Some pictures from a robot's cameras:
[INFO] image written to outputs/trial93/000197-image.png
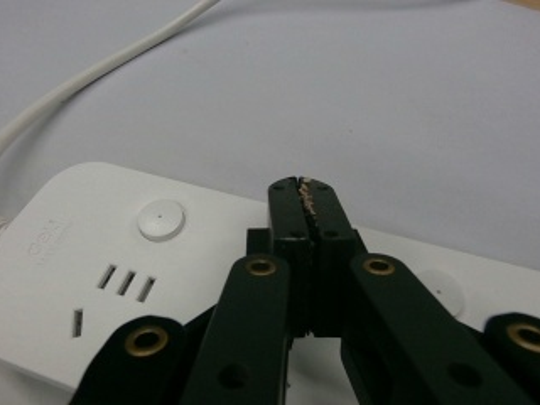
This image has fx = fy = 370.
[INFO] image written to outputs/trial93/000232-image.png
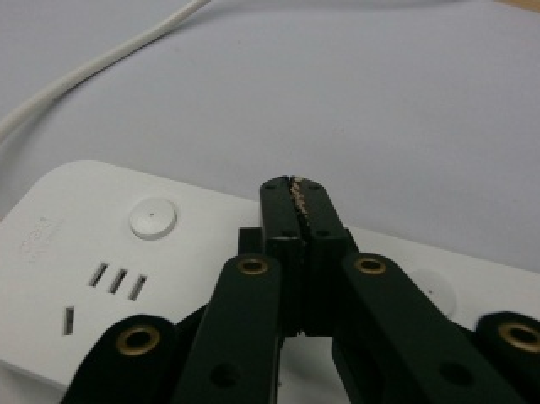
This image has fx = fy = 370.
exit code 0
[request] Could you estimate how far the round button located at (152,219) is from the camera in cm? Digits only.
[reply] 11.4
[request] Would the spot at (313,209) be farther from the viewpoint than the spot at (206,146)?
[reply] No
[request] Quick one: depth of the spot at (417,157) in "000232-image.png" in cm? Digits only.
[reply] 17.8
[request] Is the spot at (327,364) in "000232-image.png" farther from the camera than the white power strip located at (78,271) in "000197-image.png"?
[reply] No
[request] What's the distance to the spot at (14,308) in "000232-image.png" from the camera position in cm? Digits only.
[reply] 9.7
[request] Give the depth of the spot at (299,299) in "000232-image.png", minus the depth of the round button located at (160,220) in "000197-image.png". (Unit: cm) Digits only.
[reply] -3.7
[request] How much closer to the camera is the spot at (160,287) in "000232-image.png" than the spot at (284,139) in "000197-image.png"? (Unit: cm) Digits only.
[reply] 8.2
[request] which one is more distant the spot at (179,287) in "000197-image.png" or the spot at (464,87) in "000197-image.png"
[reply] spot at (464,87) in "000197-image.png"
